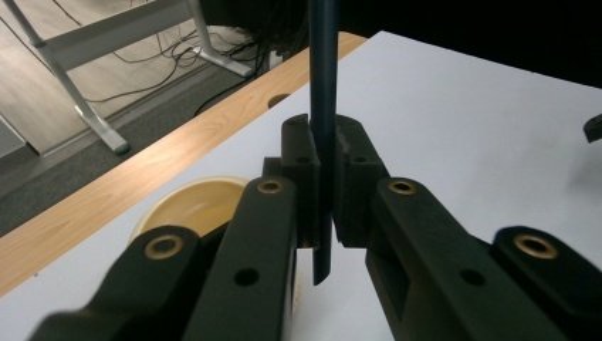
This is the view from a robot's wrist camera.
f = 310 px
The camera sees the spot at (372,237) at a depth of 8 cm.
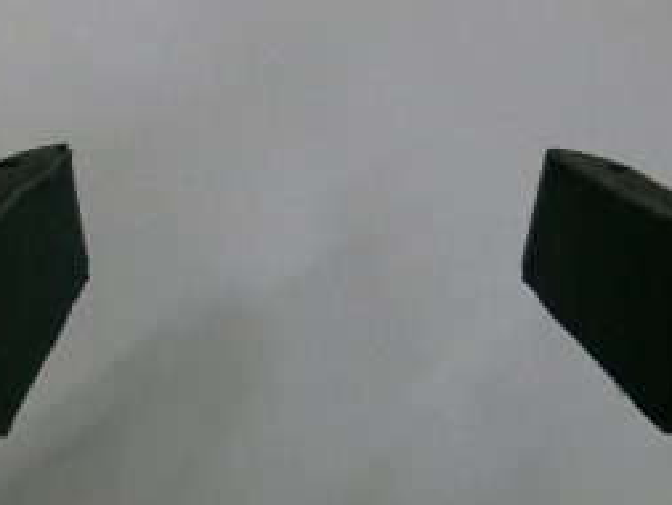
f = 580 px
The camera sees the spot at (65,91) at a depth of 15 cm.
